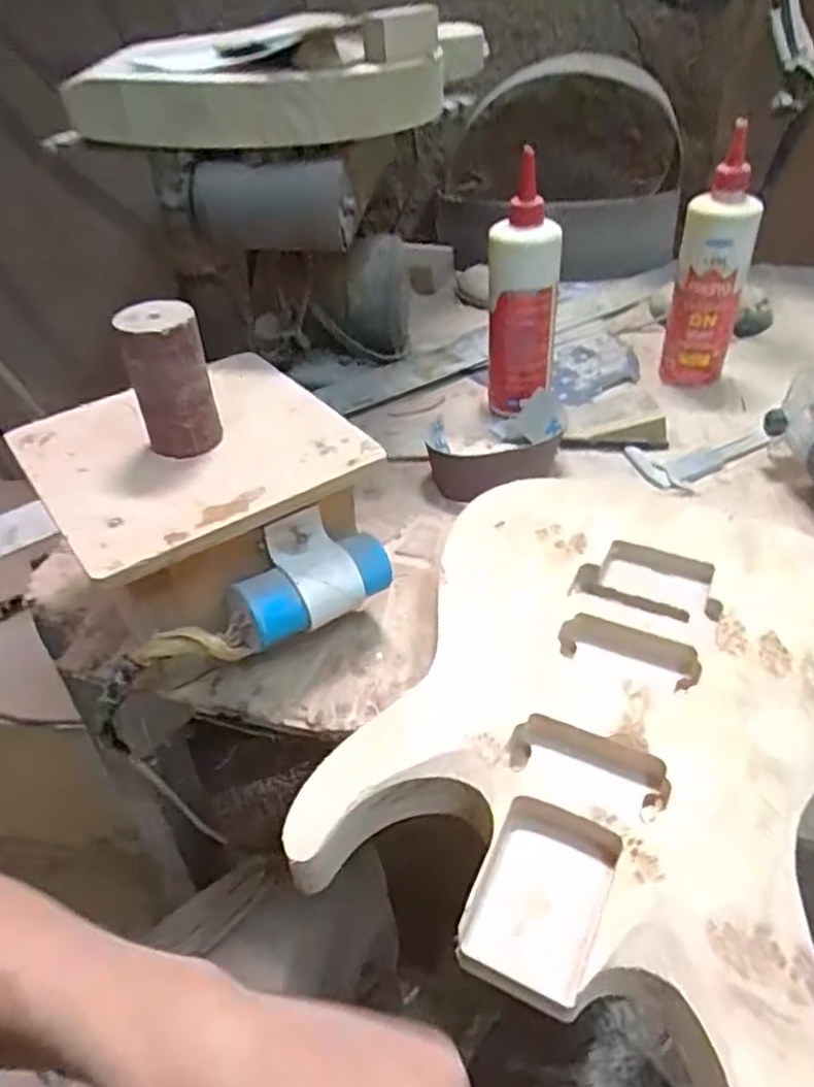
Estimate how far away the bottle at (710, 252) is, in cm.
71.3
